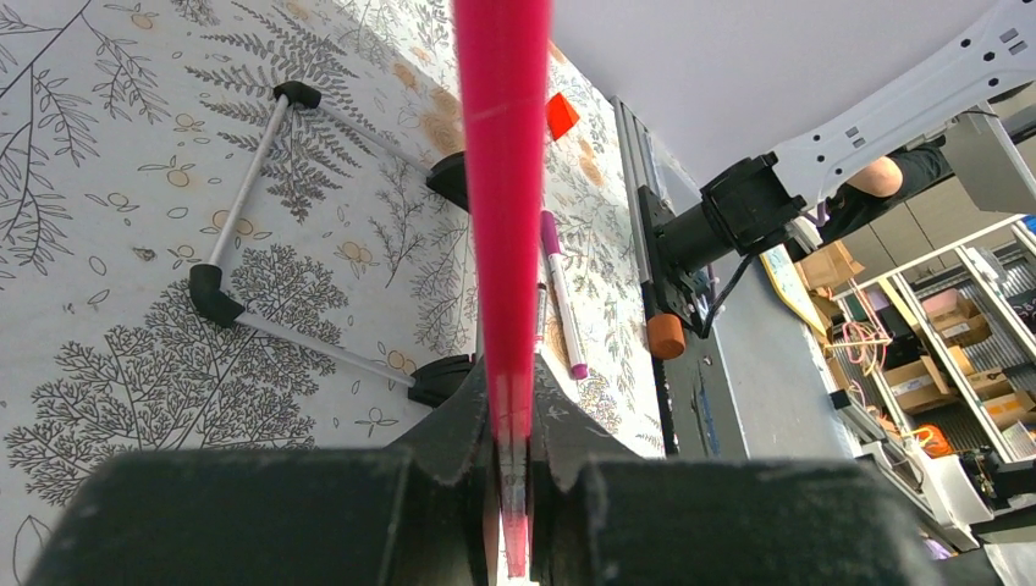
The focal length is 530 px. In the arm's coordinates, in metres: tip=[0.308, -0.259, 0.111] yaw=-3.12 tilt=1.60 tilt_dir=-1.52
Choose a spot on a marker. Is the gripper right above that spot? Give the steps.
Marker: pixel (555, 261)
Going straight down, the gripper lands at: (339, 474)
Error right in the picture ≈ 0.122 m
Error up in the picture ≈ 0.199 m
Picture right, in the arm's axes = (cos(yaw), sin(yaw)) = (cos(-3.12), sin(-3.12)) = (-1.000, -0.022)
Picture up, in the arm's axes = (-sin(yaw), cos(yaw)) = (0.022, -1.000)
Move = error right × picture right + error up × picture up = 0.122 × (-1.000, -0.022) + 0.199 × (0.022, -1.000) = (-0.118, -0.202) m
Goal = tip + move = (0.308, -0.259) + (-0.118, -0.202) = (0.190, -0.461) m
Distance to move = √((-0.118)² + (-0.202)²) = 0.234 m
Lined up (within 0.02 m)? 0.234 ≥ 0.02, so no
